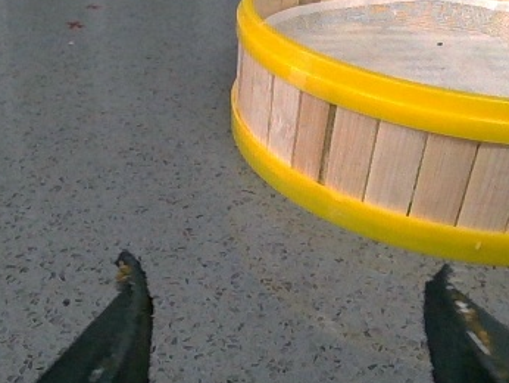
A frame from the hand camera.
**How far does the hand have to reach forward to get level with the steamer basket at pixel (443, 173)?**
0.108 meters.

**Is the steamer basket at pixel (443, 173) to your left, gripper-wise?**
No.

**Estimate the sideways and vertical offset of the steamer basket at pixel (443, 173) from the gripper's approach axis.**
Right 0.069 meters / down 0.037 meters.

